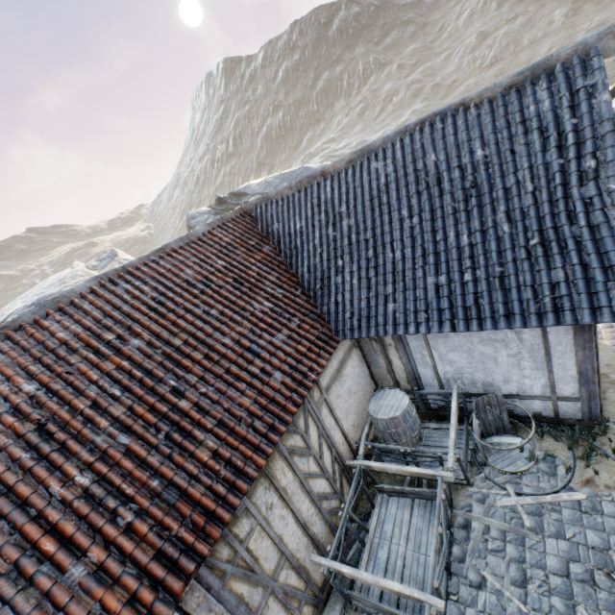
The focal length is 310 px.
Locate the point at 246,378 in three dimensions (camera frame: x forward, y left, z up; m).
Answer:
(5.06, 1.00, -1.16)

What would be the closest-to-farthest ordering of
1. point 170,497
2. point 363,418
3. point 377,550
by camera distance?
point 170,497 < point 377,550 < point 363,418

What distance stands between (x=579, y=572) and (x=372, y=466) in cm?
302

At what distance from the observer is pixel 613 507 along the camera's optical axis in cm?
465

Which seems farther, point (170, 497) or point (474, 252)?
point (474, 252)

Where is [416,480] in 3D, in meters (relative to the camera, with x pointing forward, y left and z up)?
(6.15, -2.18, -3.47)

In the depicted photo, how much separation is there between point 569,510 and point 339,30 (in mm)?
106156

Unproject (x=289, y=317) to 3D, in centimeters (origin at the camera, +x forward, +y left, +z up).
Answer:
(629, 36, -21)

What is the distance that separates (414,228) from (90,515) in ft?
20.3

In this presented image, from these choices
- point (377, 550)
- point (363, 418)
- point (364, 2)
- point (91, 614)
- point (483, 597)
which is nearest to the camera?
point (91, 614)

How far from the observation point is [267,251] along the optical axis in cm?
773

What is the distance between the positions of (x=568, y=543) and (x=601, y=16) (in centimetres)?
6436

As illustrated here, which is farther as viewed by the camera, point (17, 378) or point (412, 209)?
point (412, 209)

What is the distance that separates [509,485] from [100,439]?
21.6ft

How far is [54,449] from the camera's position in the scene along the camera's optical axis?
3.74 meters

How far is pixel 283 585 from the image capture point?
4.51 meters

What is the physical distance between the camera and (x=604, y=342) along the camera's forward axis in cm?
717

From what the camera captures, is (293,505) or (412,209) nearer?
(293,505)

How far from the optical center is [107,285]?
5.55m

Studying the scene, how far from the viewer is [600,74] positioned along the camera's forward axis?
4.25m

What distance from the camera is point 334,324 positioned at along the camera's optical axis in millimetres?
6398

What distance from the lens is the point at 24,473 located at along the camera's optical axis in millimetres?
3523

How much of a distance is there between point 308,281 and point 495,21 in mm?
78249
